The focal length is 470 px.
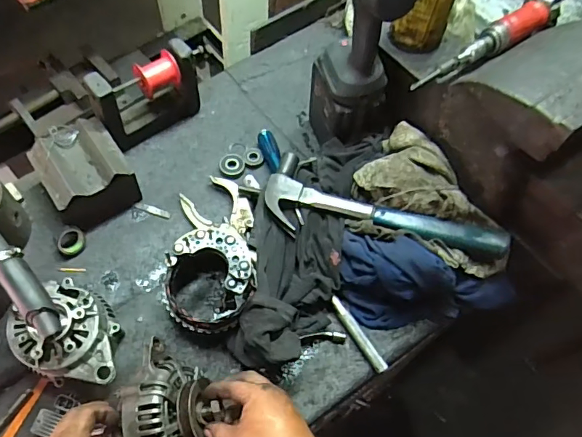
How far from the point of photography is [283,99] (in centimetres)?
86.8

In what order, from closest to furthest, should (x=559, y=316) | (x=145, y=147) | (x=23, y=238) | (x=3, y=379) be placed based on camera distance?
(x=23, y=238) < (x=3, y=379) < (x=145, y=147) < (x=559, y=316)

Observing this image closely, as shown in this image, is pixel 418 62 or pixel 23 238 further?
pixel 418 62

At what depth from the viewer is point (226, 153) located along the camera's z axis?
2.589 ft

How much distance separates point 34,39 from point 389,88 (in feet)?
6.317

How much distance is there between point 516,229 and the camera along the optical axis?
67.5cm

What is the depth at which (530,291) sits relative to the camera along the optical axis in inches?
52.23

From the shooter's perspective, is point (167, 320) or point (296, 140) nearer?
point (167, 320)

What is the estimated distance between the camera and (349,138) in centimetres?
72.6

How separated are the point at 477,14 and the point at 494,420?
1.064 meters

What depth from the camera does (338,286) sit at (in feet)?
2.139

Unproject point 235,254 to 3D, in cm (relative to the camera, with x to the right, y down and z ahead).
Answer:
(-7.2, 4.7, 57.5)

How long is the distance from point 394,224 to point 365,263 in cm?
6.9

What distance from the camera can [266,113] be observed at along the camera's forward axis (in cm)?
84.5

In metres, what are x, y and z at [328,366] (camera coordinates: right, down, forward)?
(0.050, 0.206, 0.631)

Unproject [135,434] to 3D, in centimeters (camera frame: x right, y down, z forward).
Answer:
(-16.7, 23.2, 45.9)

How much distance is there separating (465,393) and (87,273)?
117.6 centimetres

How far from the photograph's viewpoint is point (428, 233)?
64.7cm

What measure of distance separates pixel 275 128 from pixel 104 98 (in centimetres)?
29.1

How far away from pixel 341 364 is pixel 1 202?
1.522 ft

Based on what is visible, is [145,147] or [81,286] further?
[145,147]

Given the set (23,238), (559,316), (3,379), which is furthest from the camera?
(559,316)

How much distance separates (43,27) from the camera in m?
2.034
